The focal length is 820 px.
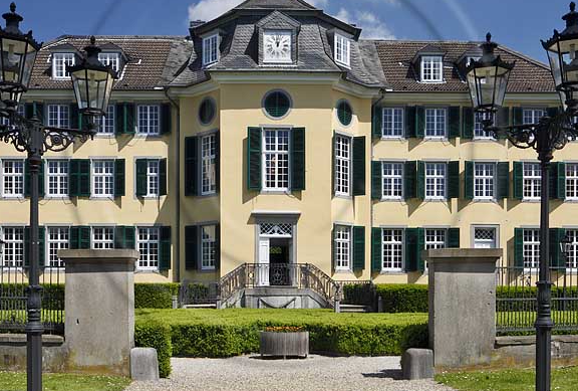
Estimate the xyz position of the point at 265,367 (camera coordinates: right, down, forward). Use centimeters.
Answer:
(-46, 333, 1628)

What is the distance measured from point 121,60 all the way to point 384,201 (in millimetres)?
12491

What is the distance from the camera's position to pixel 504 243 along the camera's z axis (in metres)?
34.4

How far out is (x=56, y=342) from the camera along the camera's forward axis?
45.9ft

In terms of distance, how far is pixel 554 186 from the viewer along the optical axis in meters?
34.7

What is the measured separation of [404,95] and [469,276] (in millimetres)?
20475

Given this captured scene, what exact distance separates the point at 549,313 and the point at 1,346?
9209 millimetres

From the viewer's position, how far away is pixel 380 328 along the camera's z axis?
17709mm

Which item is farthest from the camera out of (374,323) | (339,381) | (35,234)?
(374,323)

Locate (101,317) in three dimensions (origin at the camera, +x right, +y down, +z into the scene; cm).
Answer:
(-311, 201, 1384)

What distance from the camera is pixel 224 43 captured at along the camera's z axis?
3240 centimetres

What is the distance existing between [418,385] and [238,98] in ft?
62.5

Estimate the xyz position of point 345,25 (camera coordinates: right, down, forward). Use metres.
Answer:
(2.32, -6.92, 33.26)

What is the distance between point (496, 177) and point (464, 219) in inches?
87.8

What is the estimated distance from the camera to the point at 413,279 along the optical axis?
1339 inches

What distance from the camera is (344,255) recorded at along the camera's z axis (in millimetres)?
32369

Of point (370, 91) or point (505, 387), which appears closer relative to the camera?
point (505, 387)

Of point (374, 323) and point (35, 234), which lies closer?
point (35, 234)

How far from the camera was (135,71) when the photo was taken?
34335mm

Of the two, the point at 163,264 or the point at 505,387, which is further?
the point at 163,264

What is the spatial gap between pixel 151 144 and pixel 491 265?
852 inches

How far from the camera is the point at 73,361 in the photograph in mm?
13972

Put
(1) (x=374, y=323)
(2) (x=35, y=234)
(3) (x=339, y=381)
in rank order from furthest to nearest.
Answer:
1. (1) (x=374, y=323)
2. (3) (x=339, y=381)
3. (2) (x=35, y=234)
